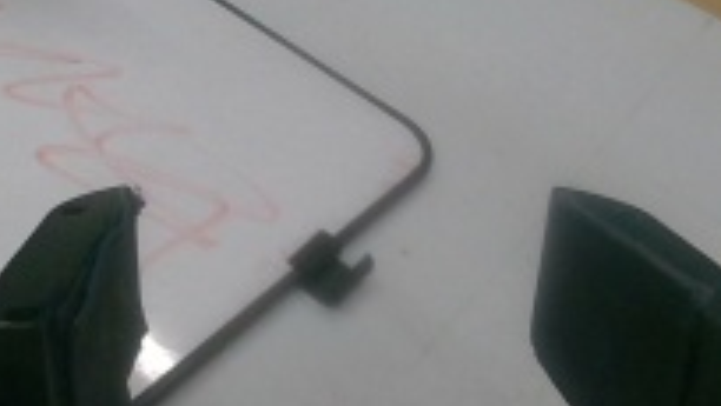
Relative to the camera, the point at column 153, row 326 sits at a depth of 186 millimeters.
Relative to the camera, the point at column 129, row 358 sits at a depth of 95 millimeters.
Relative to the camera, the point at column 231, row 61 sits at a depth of 268 millimeters.
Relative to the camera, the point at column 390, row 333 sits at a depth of 209 millimeters.
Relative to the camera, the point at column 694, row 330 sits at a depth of 78 millimeters.
